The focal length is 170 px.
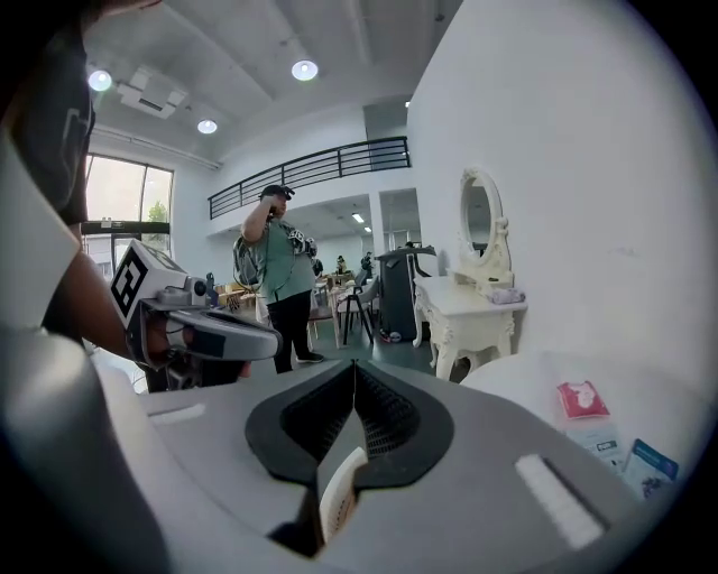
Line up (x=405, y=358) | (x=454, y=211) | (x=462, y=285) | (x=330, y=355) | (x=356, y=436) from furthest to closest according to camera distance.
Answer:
(x=330, y=355) → (x=405, y=358) → (x=454, y=211) → (x=462, y=285) → (x=356, y=436)

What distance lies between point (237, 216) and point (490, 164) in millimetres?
5583

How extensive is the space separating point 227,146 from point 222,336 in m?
7.198

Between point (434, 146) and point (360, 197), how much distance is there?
7.079 feet

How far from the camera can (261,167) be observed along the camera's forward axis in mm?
3750

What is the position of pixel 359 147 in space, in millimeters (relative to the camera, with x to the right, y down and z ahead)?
(1, -3042, 3227)

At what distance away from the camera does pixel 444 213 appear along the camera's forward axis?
5.586 ft

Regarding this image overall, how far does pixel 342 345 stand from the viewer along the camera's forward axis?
2.018 metres

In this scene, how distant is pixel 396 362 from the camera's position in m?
1.560

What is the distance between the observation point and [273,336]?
14.7 centimetres

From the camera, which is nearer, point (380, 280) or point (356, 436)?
point (356, 436)

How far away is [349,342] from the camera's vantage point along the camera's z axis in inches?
82.25

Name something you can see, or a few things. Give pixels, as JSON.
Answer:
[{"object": "red packet", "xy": [580, 400]}]

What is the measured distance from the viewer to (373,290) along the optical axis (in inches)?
80.35

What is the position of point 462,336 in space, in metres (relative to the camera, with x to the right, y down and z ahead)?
(0.504, 0.266, 0.734)

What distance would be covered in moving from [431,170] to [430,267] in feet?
4.272

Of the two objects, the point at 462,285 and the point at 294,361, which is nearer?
the point at 462,285

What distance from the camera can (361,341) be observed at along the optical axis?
82.07 inches
